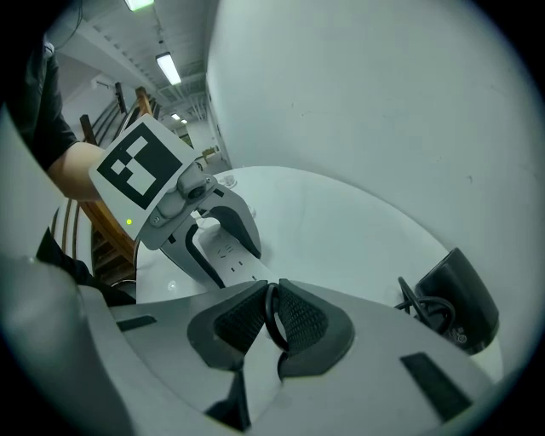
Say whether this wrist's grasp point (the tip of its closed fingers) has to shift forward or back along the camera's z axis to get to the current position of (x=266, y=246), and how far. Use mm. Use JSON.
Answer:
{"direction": "forward", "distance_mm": 104}

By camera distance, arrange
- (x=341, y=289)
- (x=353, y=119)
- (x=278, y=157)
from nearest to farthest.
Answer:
(x=341, y=289), (x=353, y=119), (x=278, y=157)

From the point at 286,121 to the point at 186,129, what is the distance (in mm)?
5105

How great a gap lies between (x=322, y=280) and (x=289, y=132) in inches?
20.81

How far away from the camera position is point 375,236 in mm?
184

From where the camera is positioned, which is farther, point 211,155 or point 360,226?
point 211,155

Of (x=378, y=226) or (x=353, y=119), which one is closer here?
(x=378, y=226)

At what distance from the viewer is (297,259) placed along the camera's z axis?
0.183 m

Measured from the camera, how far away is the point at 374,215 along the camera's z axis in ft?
0.718

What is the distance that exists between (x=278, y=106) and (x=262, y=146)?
1.144 ft

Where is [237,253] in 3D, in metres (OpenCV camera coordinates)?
(-0.050, 0.050, 0.172)

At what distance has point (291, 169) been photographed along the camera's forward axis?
17.67 inches

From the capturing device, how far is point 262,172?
473 millimetres

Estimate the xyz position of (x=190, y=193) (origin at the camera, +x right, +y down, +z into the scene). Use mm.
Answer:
(-80, -23, 110)

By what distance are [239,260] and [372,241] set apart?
209 millimetres

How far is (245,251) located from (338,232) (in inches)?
6.10

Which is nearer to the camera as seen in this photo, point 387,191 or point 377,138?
point 377,138

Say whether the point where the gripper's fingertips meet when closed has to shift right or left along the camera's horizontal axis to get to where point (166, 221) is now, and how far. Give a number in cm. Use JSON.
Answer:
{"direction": "left", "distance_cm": 9.6}

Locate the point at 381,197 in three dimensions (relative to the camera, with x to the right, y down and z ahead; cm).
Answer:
(25.3, -4.8, 24.9)

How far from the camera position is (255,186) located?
384 mm

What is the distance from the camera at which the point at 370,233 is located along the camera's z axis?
191mm

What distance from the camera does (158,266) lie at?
0.689 feet

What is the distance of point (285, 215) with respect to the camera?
264mm

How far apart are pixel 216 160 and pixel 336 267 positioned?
4.450 m

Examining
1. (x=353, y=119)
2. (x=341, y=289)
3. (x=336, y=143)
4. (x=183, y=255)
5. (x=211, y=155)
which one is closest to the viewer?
(x=183, y=255)

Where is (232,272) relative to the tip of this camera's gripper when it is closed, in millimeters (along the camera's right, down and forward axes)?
(-46, 18, 46)

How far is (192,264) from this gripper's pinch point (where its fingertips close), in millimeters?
83
